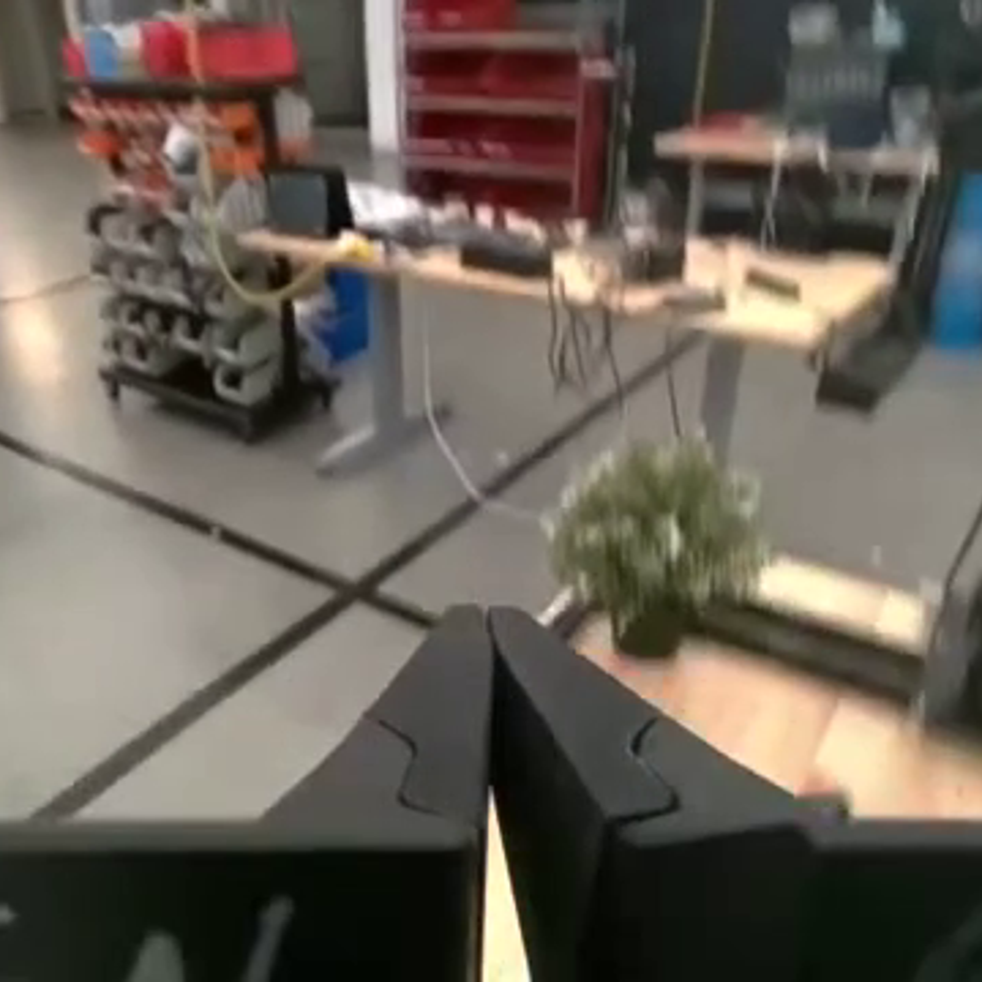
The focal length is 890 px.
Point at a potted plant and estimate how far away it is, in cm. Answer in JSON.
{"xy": [653, 530], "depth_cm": 75.4}
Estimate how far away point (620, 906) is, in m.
0.06
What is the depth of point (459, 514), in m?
2.85
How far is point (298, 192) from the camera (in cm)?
279.7
